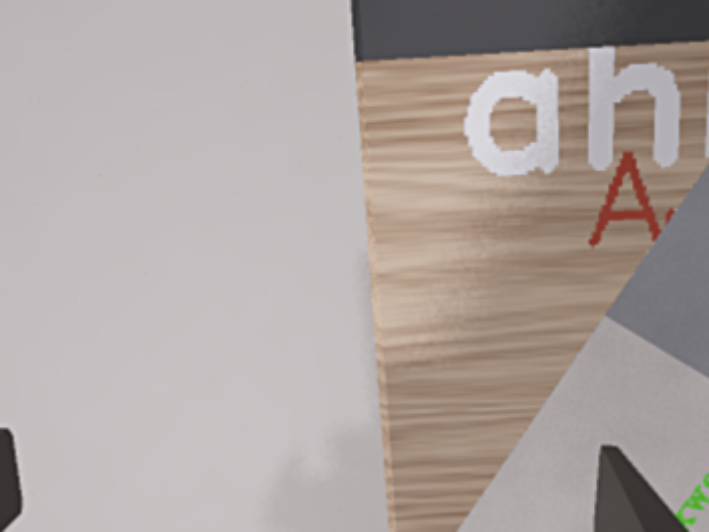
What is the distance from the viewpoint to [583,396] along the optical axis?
6.40 inches

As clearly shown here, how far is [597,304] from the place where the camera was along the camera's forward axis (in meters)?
0.159

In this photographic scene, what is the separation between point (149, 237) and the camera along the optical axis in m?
1.036

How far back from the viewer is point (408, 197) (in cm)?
16.0

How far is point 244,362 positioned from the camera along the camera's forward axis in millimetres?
1051
